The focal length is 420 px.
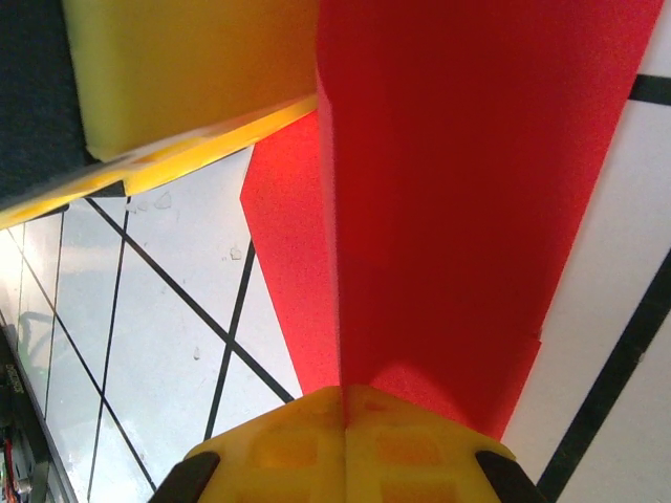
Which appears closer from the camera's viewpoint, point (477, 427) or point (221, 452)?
point (221, 452)

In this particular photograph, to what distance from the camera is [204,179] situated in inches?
6.02

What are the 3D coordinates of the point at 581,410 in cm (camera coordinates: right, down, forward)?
(4.4, 2.7, 7.3)

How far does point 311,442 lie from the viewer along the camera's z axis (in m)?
0.069

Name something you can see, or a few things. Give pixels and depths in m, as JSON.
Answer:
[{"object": "paper", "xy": [461, 189], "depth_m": 0.086}]

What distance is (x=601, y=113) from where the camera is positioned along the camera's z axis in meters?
0.069

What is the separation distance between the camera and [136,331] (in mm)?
199

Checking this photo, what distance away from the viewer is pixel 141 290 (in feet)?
0.639

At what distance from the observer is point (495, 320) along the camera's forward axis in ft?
0.274

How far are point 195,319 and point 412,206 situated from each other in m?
0.105

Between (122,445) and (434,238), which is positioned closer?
(434,238)

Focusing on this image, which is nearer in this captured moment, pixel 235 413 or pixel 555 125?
pixel 555 125

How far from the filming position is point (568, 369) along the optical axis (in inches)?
2.91

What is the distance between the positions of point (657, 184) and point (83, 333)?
0.286m

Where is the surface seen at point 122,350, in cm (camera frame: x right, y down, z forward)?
(-11.1, 4.9, 21.3)

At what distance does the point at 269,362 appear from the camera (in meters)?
0.131

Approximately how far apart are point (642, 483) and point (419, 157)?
0.071 metres

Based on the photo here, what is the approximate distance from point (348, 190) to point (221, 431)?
10.6cm
